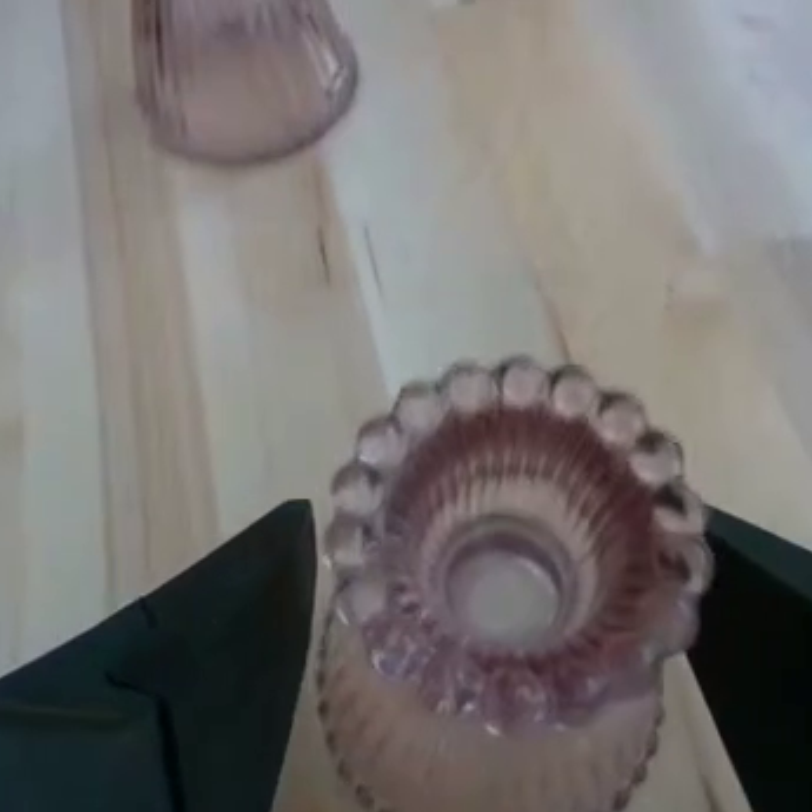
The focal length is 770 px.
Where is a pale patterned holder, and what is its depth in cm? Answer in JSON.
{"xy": [245, 71], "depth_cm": 20.9}
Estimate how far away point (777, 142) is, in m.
0.220
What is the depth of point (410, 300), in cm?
19.8
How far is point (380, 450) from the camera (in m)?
0.087
